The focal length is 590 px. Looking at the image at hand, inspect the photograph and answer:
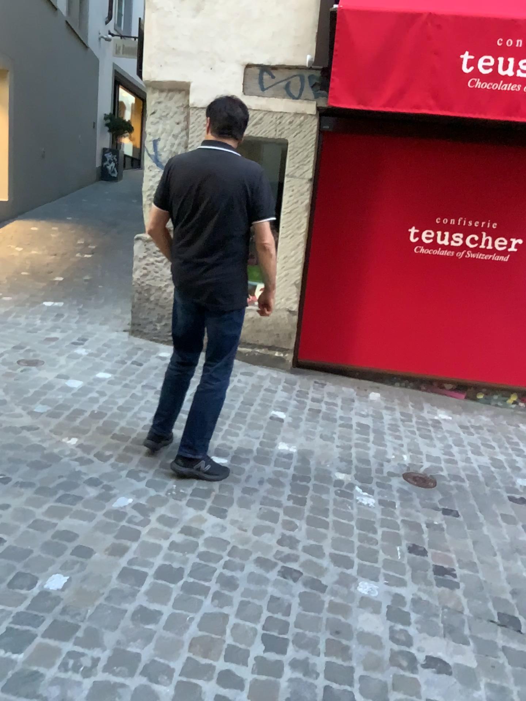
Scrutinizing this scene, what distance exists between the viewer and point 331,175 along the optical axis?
4.54 meters

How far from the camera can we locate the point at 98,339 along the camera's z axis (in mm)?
4559

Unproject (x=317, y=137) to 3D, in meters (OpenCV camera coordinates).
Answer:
(0.42, -1.53, 4.38)

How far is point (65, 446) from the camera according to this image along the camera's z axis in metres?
2.90

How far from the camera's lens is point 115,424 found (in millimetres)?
3221

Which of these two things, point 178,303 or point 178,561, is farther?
point 178,303

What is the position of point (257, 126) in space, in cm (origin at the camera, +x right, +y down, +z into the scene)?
(-3, -161, 437)

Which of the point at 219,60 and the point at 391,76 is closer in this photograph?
the point at 391,76

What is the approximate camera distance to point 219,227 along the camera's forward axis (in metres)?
2.50

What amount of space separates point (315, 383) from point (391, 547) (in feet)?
6.83

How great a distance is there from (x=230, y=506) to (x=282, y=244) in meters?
2.51

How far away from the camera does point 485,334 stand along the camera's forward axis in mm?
4637

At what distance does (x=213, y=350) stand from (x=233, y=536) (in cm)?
85

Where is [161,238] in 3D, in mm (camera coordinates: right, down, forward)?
(-464, -483, 2715)

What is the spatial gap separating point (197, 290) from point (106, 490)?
96cm

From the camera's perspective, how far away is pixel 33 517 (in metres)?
2.26

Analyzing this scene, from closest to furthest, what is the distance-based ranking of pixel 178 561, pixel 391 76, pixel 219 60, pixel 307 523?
pixel 178 561
pixel 307 523
pixel 391 76
pixel 219 60

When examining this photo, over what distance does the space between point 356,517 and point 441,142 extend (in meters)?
2.97

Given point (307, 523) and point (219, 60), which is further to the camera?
point (219, 60)

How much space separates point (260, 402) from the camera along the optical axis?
153 inches

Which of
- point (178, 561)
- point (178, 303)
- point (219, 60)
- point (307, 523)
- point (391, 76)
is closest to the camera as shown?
point (178, 561)

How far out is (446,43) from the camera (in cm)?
339

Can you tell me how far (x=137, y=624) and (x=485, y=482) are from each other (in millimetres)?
2219
